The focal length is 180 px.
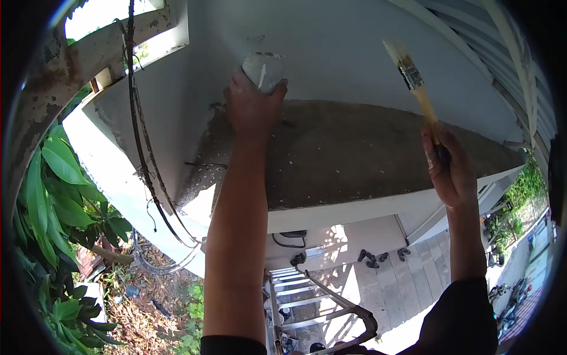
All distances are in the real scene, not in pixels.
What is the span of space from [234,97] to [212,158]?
0.139 meters

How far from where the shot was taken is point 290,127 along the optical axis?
45.0cm

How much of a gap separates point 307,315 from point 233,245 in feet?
9.601

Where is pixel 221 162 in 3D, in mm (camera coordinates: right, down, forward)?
(-133, -37, 362)

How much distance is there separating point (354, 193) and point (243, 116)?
0.246 meters

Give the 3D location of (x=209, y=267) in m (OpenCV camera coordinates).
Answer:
(-0.091, 0.106, 0.189)

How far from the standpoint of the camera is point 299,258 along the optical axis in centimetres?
275.8

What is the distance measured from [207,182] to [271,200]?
130mm

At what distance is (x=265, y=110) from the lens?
1.026ft

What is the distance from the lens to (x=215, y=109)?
0.500 meters

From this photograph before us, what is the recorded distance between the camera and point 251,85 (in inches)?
11.90

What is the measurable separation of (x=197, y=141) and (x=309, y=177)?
0.274 metres

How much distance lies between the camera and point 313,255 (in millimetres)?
2867

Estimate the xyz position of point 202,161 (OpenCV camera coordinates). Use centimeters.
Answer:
(-17.6, -4.0, 35.7)

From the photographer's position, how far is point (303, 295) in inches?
95.46

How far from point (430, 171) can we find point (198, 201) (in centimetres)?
37.9

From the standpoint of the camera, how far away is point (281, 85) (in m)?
0.334

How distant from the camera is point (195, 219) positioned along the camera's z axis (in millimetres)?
276
